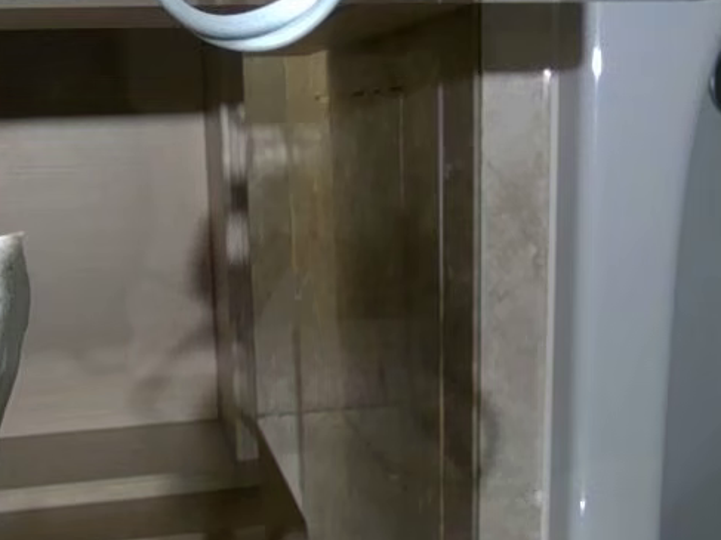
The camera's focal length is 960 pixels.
pixel [86, 357] depth from viewpoint = 32.3 inches
pixel [609, 315] camera distance = 22.4 inches
pixel [452, 71] depth estimate = 23.0 inches
camera range to pixel [458, 400] = 24.0 inches
camera depth of pixel [409, 299] = 27.2 inches
real distance pixel [609, 315] to pixel [409, 299] = 6.5 inches
